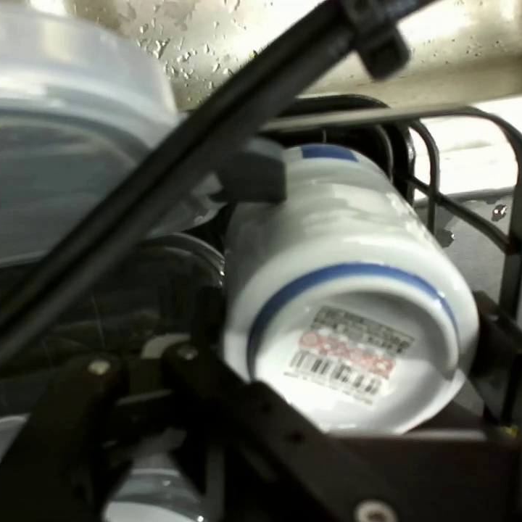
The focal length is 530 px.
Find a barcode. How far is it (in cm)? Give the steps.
Location: (327, 368)
Opposite edges: (293, 356), (378, 390)
Apparent size = √((378 - 293)² + (390 - 356)²) = 92 px
Actual size ≈ 2.6 cm
Depth = focal length · actual size / apparent size = 530 · 2.6 / 92 = 15.0 cm
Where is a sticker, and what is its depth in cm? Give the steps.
Location: (349, 350)
Opposite edges: (301, 336), (391, 372)
Apparent size = √((391 - 301)² + (372 - 336)²) = 97 px
Actual size ≈ 2.7 cm
Depth = focal length · actual size / apparent size = 530 · 2.7 / 97 = 14.8 cm
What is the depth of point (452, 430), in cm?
16.0
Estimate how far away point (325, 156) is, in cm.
18.7
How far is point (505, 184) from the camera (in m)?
0.271
